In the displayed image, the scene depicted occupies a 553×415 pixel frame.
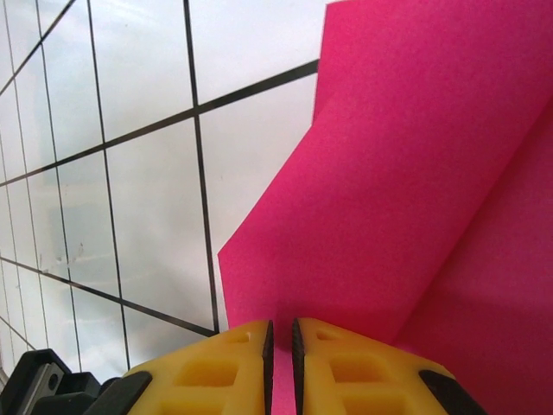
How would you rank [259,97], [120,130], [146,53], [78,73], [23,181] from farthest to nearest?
[23,181] → [78,73] → [120,130] → [146,53] → [259,97]

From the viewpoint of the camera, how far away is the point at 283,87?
11.4cm

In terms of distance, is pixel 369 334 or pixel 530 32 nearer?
pixel 530 32

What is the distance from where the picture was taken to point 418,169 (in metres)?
0.076

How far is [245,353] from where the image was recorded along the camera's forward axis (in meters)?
0.070

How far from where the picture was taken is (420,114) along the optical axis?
0.242 ft

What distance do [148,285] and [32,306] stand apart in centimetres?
29.6

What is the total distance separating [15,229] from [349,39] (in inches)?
18.16

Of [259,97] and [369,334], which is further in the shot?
[259,97]

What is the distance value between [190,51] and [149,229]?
94 millimetres

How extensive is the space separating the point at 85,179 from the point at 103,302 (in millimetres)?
88

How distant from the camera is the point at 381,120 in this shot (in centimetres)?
7.8

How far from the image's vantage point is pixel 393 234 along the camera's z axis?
0.081 m

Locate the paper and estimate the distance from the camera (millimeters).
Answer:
(406, 191), 78 millimeters

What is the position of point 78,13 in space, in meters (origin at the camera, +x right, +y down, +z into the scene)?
(-0.129, -0.129, 0.221)

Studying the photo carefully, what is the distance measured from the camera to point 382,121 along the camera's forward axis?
0.078 meters

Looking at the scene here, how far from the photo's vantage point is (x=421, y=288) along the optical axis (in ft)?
0.271

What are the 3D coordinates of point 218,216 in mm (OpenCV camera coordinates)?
(-24, 2, 144)
